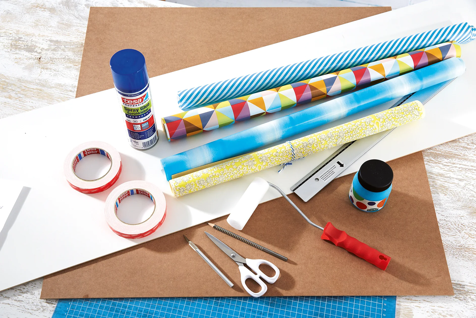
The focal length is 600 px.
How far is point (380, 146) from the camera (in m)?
1.240
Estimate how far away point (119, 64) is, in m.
1.057
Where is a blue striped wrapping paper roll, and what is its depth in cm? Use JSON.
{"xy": [312, 117], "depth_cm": 122.8}
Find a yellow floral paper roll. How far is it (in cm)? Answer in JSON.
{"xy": [296, 148], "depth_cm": 118.1}
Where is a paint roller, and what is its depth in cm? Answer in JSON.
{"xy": [328, 230], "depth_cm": 111.0}
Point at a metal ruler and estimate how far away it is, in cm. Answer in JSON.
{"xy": [352, 151], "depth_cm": 122.9}
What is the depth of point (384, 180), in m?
1.084
